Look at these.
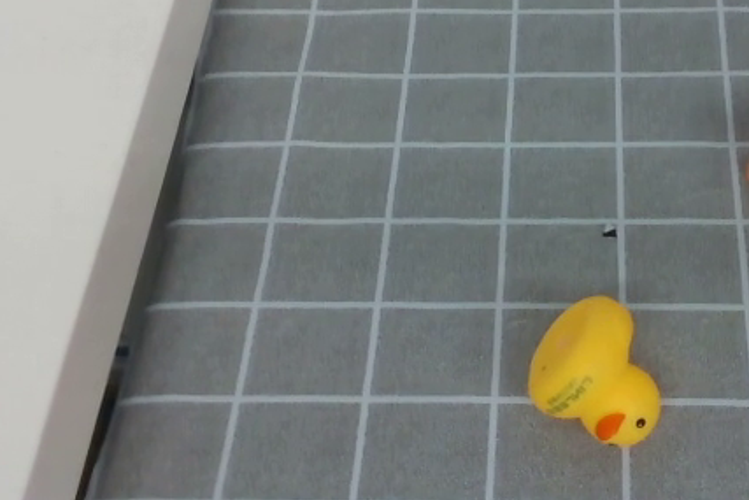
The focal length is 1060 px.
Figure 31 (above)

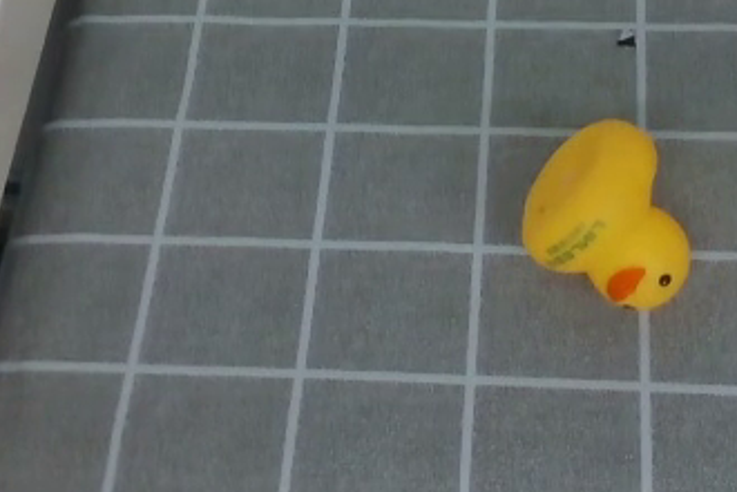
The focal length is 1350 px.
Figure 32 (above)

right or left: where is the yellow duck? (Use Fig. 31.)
right
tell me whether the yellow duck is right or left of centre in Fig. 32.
right
